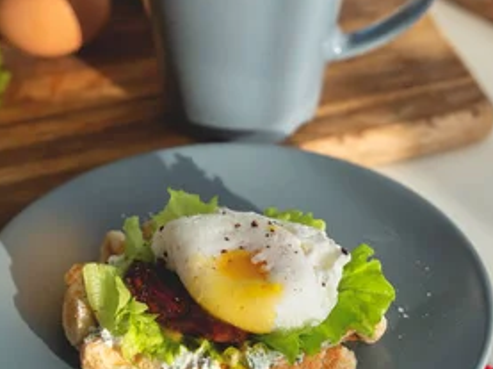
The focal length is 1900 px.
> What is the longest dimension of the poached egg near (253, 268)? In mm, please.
I'd say 71 millimeters.
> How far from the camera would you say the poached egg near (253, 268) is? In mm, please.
Its depth is about 704 millimeters.
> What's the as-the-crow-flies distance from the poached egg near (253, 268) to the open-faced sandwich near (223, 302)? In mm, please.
They're about 17 millimeters apart.
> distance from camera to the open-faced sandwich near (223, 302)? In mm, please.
700 millimeters from the camera.
